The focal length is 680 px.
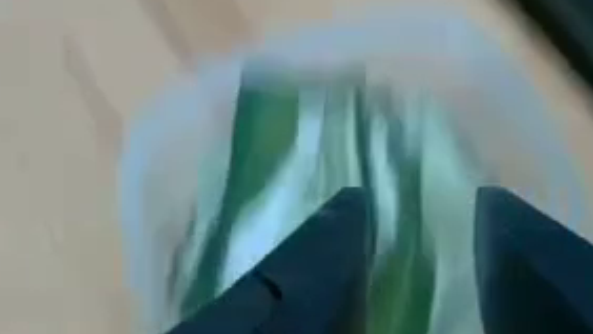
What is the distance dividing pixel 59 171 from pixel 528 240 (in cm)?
14.0

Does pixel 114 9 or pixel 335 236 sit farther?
pixel 114 9

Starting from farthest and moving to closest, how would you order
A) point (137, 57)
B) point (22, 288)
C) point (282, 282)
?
point (137, 57) > point (22, 288) > point (282, 282)

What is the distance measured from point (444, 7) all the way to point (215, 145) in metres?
0.08

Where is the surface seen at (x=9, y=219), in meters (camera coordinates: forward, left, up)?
(0.185, 0.075, -0.013)

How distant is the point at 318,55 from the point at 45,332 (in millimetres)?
103

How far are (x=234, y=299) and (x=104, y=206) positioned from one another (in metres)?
0.12

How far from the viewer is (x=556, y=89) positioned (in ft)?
0.65

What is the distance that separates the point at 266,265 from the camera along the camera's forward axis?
0.258ft

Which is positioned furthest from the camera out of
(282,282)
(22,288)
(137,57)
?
(137,57)

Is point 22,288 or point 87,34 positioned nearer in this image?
point 22,288

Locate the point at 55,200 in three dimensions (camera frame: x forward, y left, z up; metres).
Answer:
(0.186, 0.064, -0.008)

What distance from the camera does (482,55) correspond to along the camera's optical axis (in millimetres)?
202

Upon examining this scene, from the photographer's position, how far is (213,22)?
20.3 centimetres

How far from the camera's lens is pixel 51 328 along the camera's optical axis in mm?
176

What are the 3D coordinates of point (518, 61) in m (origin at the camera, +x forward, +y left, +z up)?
(0.201, -0.067, 0.032)

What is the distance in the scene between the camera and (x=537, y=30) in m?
0.20

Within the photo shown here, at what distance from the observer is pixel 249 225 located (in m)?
0.17

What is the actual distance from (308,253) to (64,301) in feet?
0.38

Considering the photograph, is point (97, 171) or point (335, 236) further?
point (97, 171)

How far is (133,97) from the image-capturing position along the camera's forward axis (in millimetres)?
196

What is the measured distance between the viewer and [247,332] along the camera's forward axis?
2.50 inches

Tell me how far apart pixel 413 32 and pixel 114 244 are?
10.5 cm
